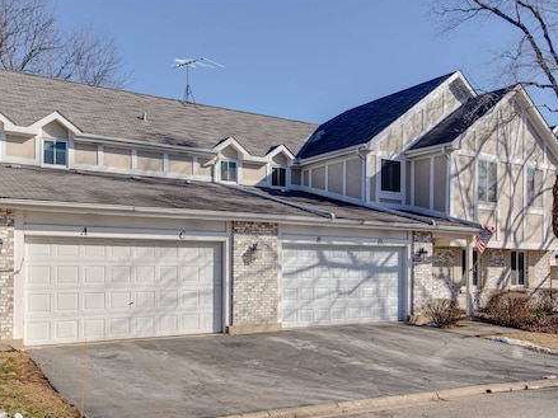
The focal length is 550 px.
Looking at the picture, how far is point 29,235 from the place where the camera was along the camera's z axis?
11.2m

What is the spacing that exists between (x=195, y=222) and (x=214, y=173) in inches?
291

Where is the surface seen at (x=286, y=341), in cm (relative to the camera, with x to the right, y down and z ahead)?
(18, 310, 1286)

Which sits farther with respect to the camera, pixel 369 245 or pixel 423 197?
pixel 423 197

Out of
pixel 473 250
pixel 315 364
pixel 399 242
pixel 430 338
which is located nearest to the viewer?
pixel 315 364

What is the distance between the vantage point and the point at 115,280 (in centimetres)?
1220

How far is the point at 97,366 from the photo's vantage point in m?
9.68

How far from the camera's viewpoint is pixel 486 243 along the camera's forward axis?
58.8ft

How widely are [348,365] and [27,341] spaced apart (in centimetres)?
648

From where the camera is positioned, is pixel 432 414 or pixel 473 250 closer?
pixel 432 414

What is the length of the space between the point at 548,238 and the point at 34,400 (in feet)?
66.2

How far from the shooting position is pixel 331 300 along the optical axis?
609 inches

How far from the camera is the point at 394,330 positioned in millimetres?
14915

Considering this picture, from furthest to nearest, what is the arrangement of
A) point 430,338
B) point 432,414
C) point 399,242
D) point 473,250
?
1. point 473,250
2. point 399,242
3. point 430,338
4. point 432,414

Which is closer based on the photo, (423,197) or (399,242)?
(399,242)

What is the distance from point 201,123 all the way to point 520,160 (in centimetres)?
1246

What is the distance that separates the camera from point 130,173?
18.7 meters

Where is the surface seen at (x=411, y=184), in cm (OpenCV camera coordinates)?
(495, -90, 2073)

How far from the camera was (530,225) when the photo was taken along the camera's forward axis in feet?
70.1

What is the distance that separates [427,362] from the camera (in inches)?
442

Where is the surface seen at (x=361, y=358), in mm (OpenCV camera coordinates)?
(1718, 3118, 11414)

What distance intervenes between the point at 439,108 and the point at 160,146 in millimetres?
10772

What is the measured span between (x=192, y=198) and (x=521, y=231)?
43.2 ft
